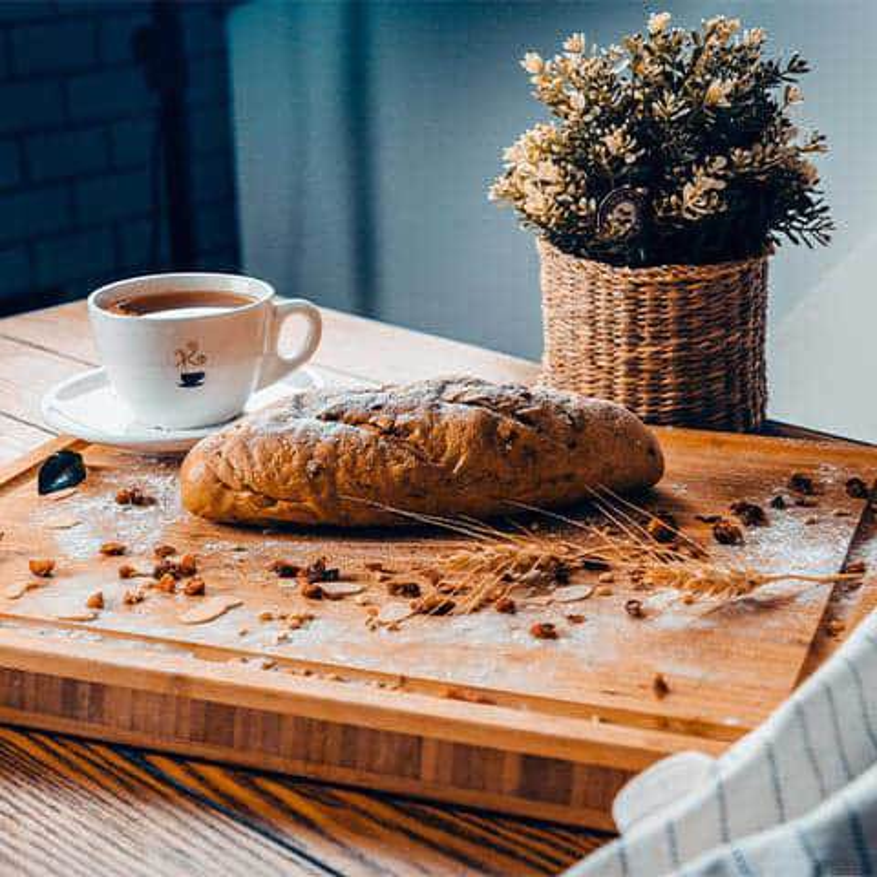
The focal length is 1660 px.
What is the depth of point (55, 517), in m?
0.773
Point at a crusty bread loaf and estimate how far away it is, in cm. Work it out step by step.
Position in the image: (415, 455)
Edges: (181, 474), (656, 441)
Size in the image = √((656 - 181)² + (474 - 441)²) = 476 px
Physical size ≈ 21.7 cm
Distance = focal length · physical size / size in the image = 1660 · 21.7 / 476 = 75.7 cm
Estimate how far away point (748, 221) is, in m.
0.845
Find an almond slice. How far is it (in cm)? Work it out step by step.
Position in the image: (209, 611)
Edges: (179, 622), (240, 600)
Size in the image = √((240 - 179)² + (622 - 600)²) = 65 px
Physical size ≈ 2.7 cm
Distance = focal length · physical size / size in the image = 1660 · 2.7 / 65 = 69.0 cm
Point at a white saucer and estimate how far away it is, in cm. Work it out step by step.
Position in the image: (125, 432)
Edges: (44, 417), (322, 384)
Size in the image = √((322 - 44)² + (417 - 384)²) = 280 px
Physical size ≈ 14.6 cm
Distance = focal length · physical size / size in the image = 1660 · 14.6 / 280 = 86.6 cm
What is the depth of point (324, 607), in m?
0.698
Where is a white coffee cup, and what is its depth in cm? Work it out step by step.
Position in the image: (196, 346)
Edges: (99, 353), (320, 333)
Size in the image = √((320 - 99)² + (353 - 333)²) = 222 px
Physical size ≈ 11.2 cm
Distance = focal length · physical size / size in the image = 1660 · 11.2 / 222 = 83.7 cm
